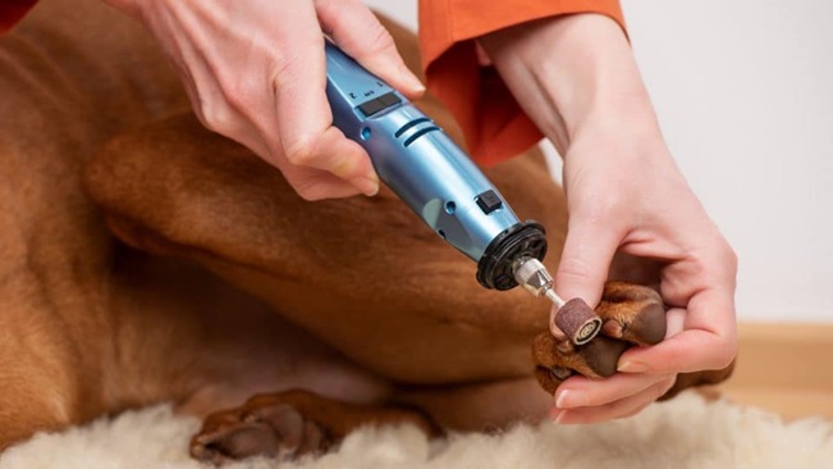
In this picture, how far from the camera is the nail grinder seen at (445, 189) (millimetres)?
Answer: 780 mm
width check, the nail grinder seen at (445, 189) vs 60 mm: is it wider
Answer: no
